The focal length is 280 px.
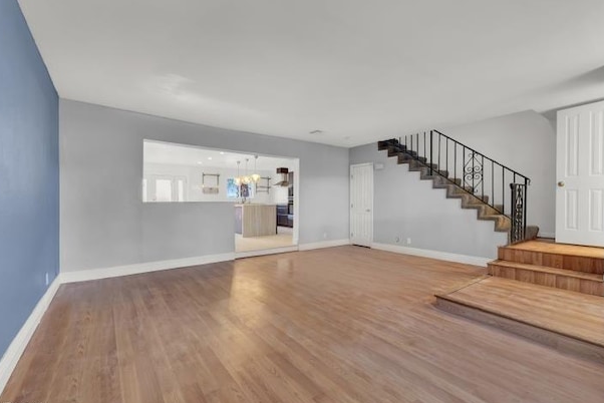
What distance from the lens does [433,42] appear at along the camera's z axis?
2557mm

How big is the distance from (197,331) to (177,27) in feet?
8.66

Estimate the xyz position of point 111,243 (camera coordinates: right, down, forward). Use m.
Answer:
(-2.92, 0.64, 4.42)

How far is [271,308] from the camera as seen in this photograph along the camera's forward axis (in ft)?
10.3

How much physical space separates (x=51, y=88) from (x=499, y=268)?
20.8ft

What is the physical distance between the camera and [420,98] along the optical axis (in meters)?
3.96

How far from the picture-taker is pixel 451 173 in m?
6.63

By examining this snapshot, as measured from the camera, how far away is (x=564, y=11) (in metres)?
2.11

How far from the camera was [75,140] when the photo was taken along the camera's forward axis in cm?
419

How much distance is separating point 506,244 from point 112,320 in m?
5.70

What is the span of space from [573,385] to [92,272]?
18.0ft

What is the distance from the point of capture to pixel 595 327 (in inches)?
92.3

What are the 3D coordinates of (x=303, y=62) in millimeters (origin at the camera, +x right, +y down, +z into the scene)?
(20, -1429, 2935)

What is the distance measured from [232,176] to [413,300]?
10.9 metres

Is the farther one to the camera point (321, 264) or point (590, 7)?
point (321, 264)

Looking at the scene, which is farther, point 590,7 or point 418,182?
point 418,182

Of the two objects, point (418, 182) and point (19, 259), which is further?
point (418, 182)

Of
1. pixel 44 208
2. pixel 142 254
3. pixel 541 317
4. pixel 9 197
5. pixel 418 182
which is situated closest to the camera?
pixel 9 197

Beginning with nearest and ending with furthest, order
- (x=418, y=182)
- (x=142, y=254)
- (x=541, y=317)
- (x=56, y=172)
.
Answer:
(x=541, y=317), (x=56, y=172), (x=142, y=254), (x=418, y=182)

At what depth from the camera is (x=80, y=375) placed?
1.95 m

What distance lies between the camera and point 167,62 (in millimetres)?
2989

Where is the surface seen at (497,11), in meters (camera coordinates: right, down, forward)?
(1.47, -1.43, 2.12)

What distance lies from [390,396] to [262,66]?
10.2ft
